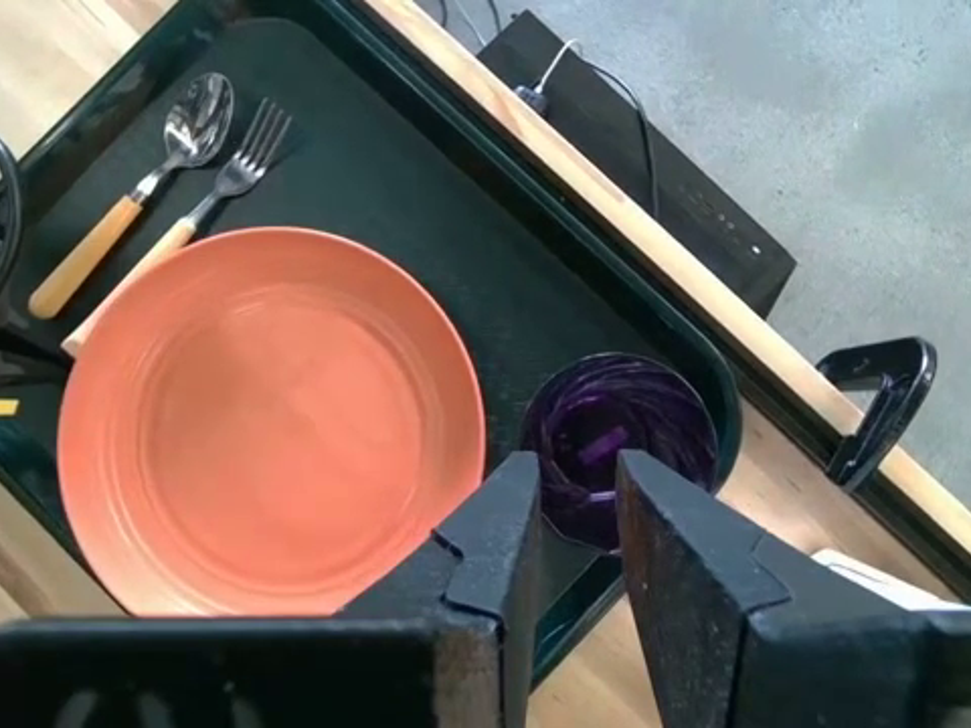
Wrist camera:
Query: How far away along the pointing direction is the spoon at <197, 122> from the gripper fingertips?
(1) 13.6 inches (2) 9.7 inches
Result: (1) 13.6 inches
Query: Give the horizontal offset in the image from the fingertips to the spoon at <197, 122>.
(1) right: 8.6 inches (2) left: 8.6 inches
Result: (2) left: 8.6 inches
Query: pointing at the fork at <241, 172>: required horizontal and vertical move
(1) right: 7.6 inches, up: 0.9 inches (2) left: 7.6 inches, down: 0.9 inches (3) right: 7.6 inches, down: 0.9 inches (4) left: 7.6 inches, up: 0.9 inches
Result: (4) left: 7.6 inches, up: 0.9 inches
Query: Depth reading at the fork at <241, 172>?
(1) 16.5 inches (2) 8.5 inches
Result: (1) 16.5 inches
